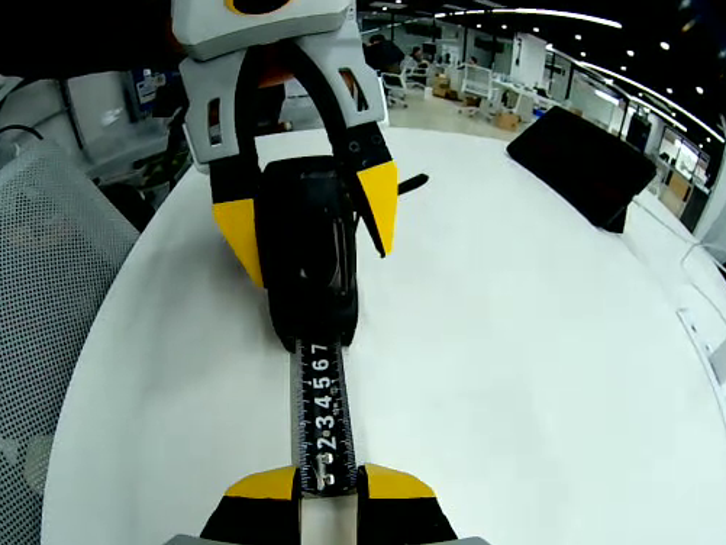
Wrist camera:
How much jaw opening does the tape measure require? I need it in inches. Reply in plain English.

The estimated width of the tape measure is 0.9 inches.

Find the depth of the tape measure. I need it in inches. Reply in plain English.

From the viewpoint of this photo, the tape measure is 4.6 inches away.

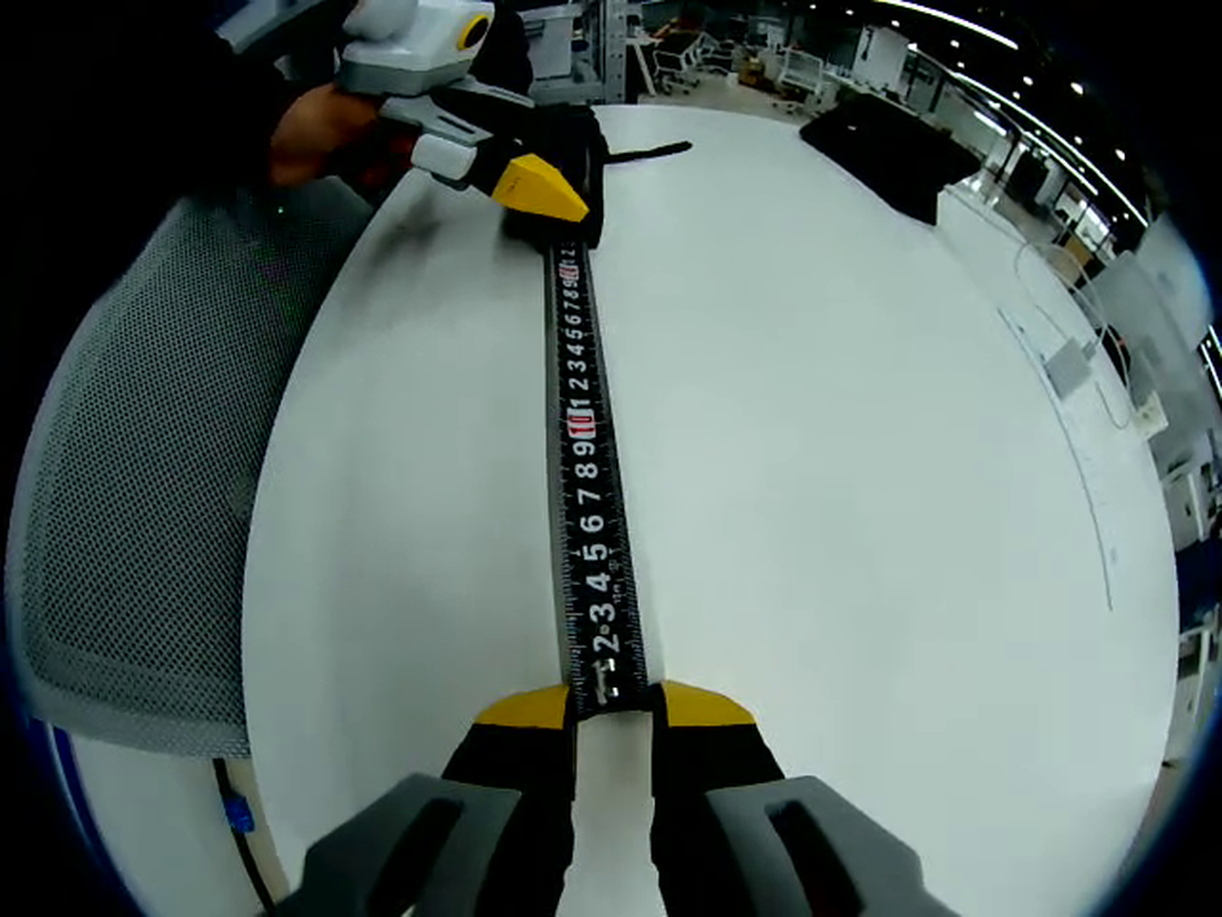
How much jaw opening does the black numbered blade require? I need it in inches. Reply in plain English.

The estimated width of the black numbered blade is 0.8 inches.

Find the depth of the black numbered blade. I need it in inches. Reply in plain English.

From the viewpoint of this photo, the black numbered blade is 4.1 inches away.

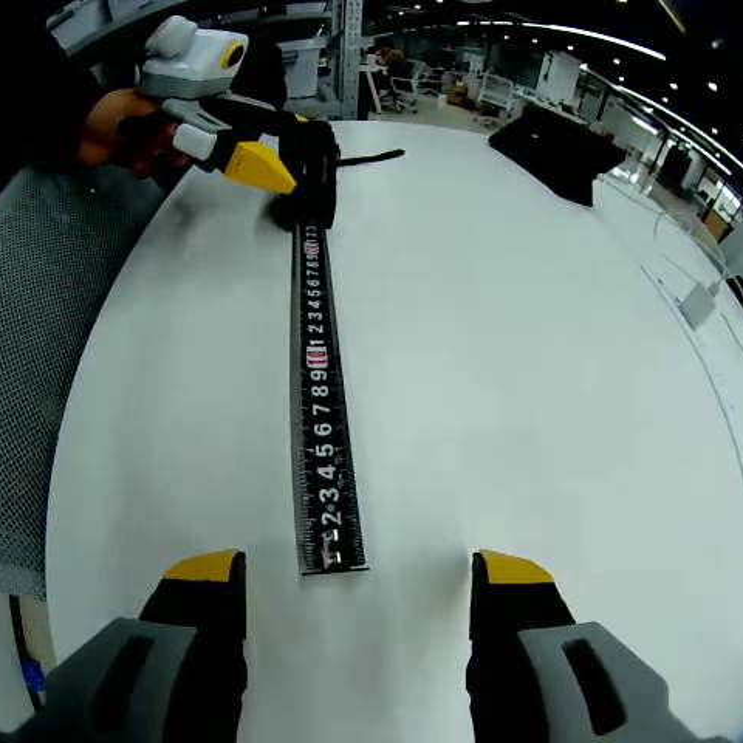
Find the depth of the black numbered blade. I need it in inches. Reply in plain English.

From the viewpoint of this photo, the black numbered blade is 4.9 inches away.

